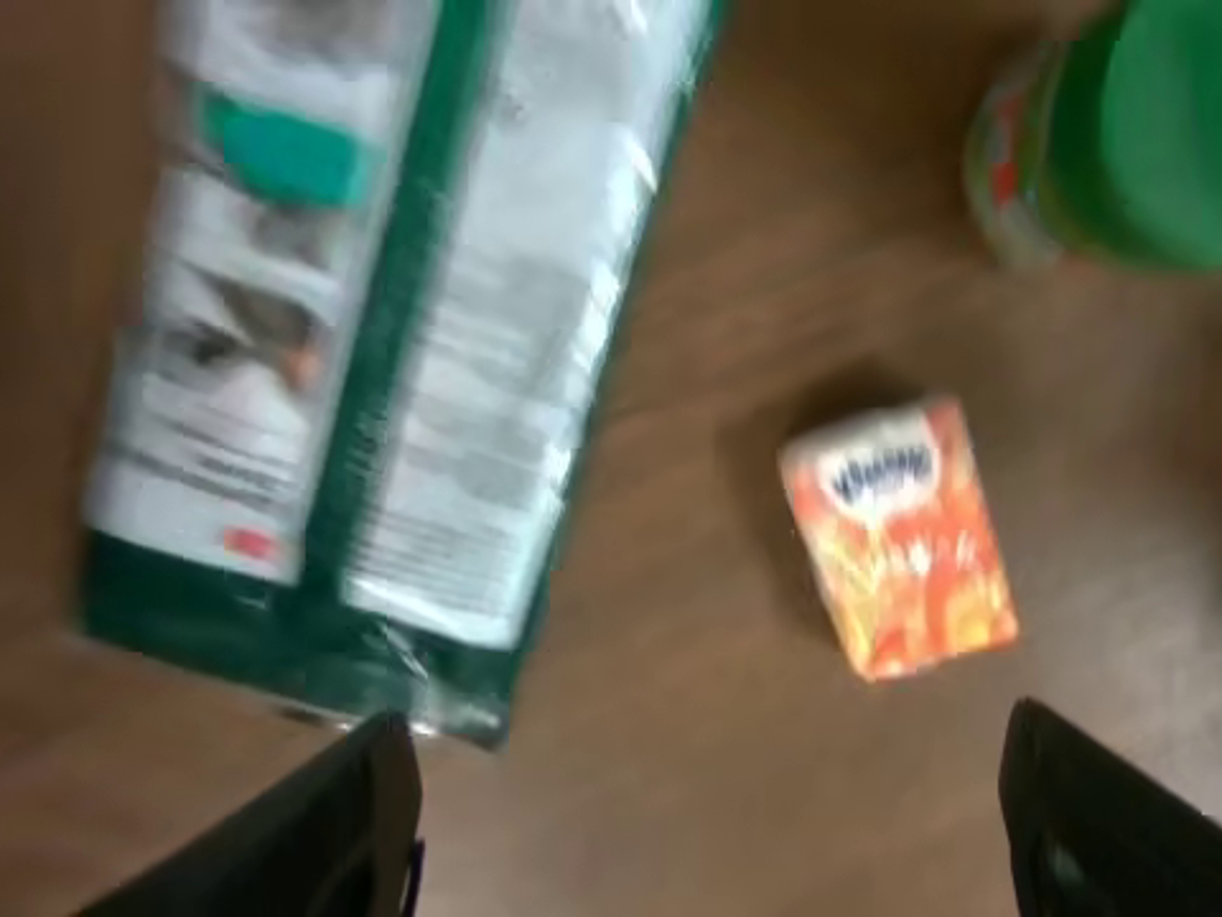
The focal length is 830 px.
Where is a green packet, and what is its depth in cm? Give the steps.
Pixel: (383, 332)
Endpoints: (143, 297), (600, 372)
Size in pixels = sqrt((600 - 143)^2 + (372 - 297)^2) = 463 px
Real size ≈ 13.2 cm
Depth = focal length * real size / size in pixels = 830 * 13.2 / 463 = 23.7 cm
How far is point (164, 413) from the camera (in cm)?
23.8
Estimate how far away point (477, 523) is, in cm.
25.0
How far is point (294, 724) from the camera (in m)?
0.272
